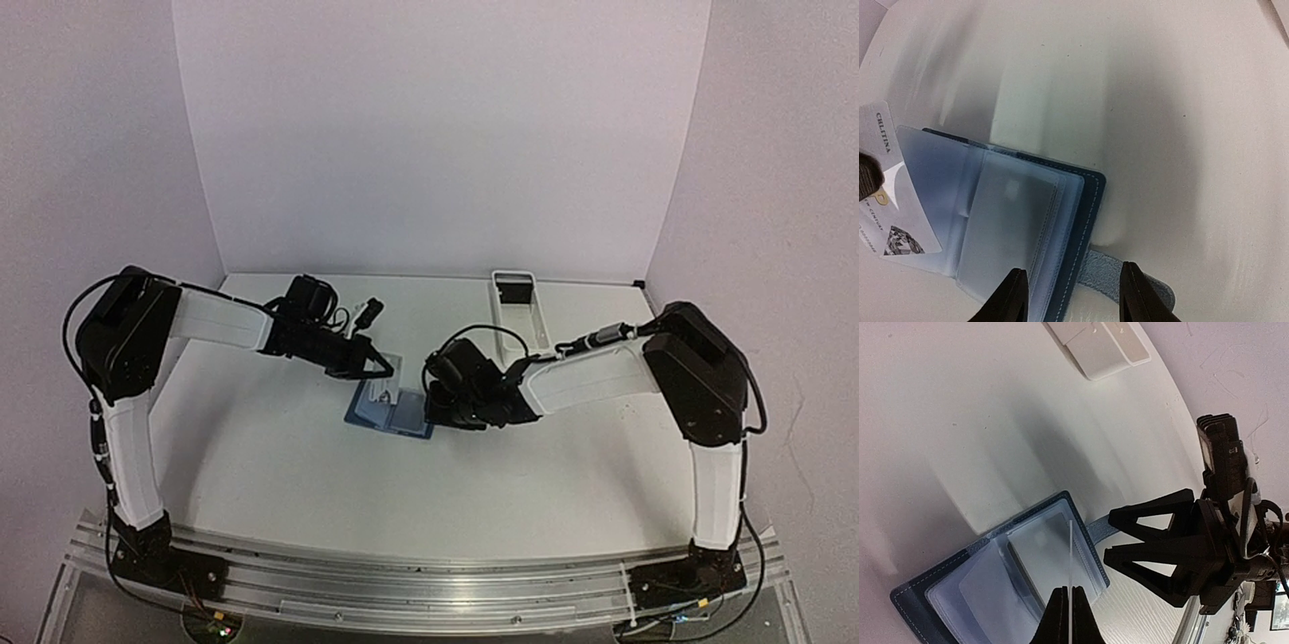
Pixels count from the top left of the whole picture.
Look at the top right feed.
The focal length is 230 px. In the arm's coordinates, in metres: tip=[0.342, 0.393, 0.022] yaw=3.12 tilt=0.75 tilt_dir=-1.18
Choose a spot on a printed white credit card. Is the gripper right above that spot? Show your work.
Printed white credit card: pixel (886, 130)
Going straight down, the gripper lands at: (1082, 267)
Gap right in the image: about -0.063 m
Gap up in the image: about 0.062 m
Image right, in the arm's axes = (cos(yaw), sin(yaw)) = (cos(3.12), sin(3.12)) = (-1.000, 0.022)
Image up, in the arm's axes = (-sin(yaw), cos(yaw)) = (-0.022, -1.000)
Move = gap right * image right + gap up * image up = -0.063 * (-1.000, 0.022) + 0.062 * (-0.022, -1.000) = (0.062, -0.063) m
Goal = tip + move = (0.342, 0.393) + (0.062, -0.063) = (0.404, 0.330) m
Distance to move = sqrt(0.062^2 + (-0.063)^2) = 0.088 m
Lined up (within 0.02 m)? 0.088 >= 0.02, so no
